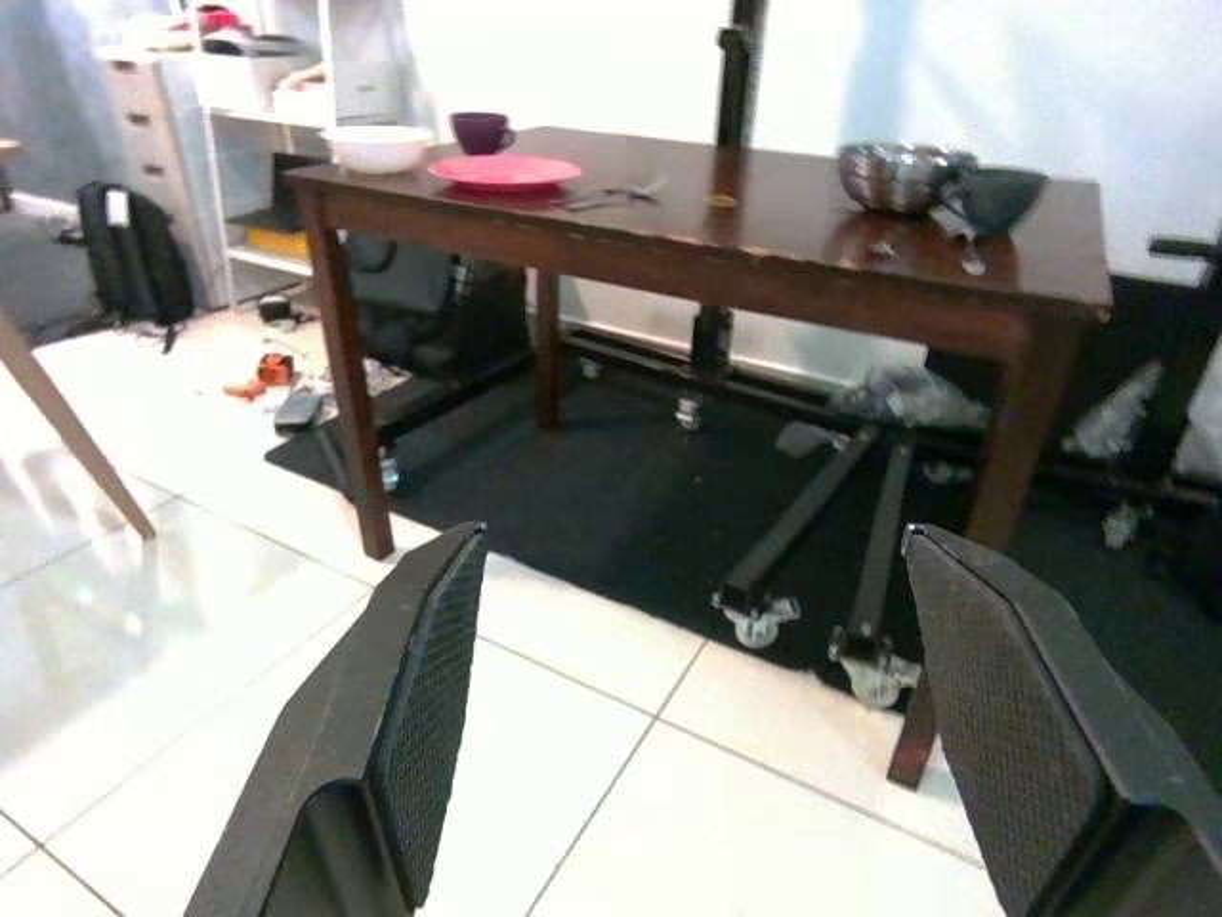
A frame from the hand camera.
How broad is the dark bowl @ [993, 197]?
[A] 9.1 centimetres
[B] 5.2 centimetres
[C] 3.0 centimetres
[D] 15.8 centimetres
A
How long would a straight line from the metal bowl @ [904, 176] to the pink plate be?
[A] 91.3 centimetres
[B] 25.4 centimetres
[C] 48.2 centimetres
C
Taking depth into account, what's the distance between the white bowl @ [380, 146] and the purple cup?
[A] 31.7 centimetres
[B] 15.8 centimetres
B
